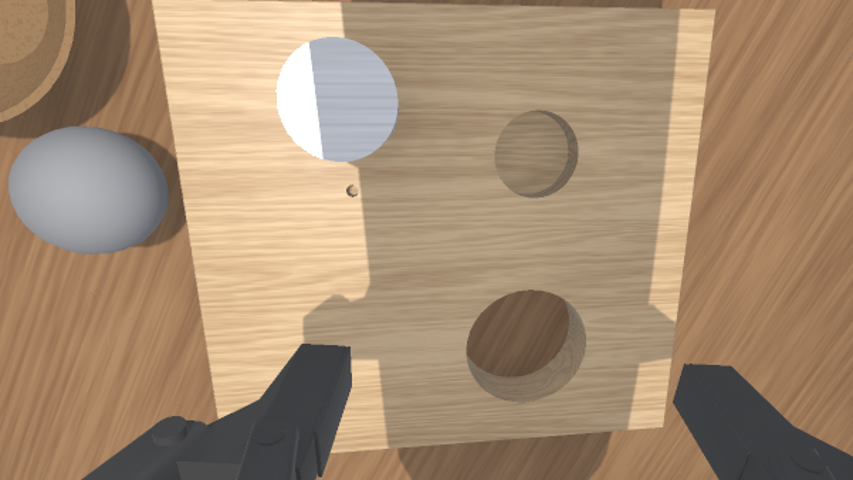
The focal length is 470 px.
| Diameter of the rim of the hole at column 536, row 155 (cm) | 3.2 |
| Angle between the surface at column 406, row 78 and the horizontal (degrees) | 0 |
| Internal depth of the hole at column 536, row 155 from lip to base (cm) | 1.1 |
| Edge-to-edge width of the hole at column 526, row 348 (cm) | 5.1 |
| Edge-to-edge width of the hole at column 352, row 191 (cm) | 0.4 |
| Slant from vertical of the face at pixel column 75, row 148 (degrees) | 41 |
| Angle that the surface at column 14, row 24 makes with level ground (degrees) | 0 |
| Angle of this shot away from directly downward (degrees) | 14 |
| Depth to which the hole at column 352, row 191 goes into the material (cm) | 0.7 |
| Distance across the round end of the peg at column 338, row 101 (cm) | 3.0 |
